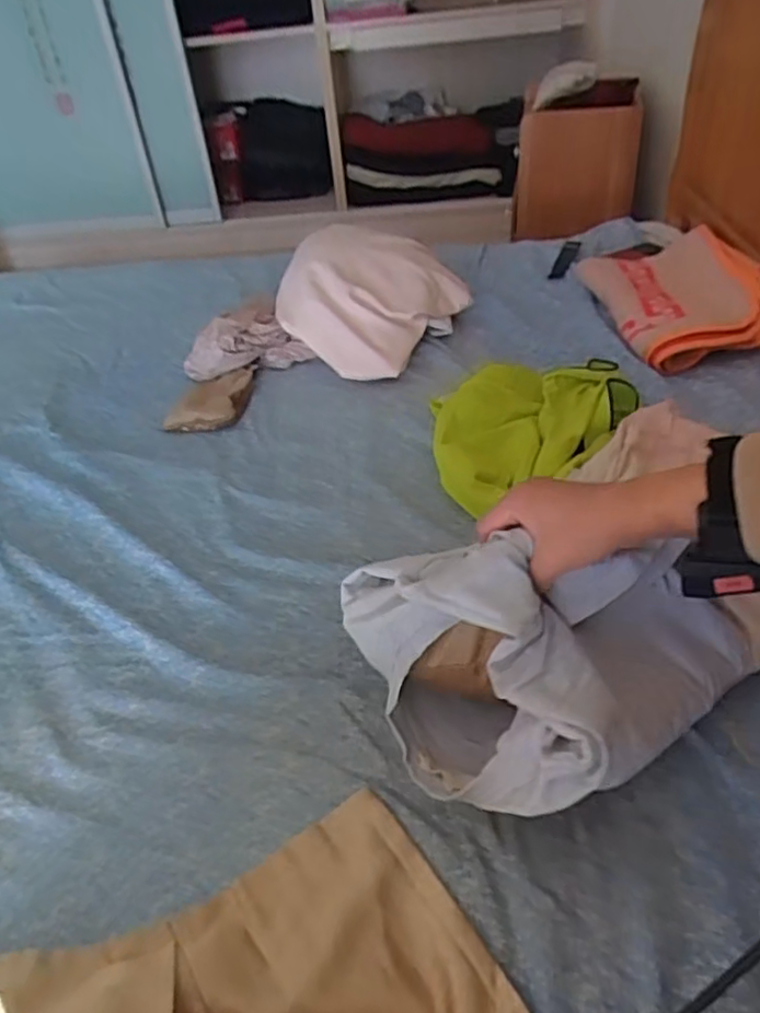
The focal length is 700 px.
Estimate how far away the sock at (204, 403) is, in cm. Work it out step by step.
Endpoints: (163, 421), (253, 390)
True span ≈ 15.1 cm
Span in pixels = √((253 - 163)² + (421 - 390)²) = 95 px
Depth = focal length × true span / span in pixels = 700 × 15.1 / 95 = 111.3 cm
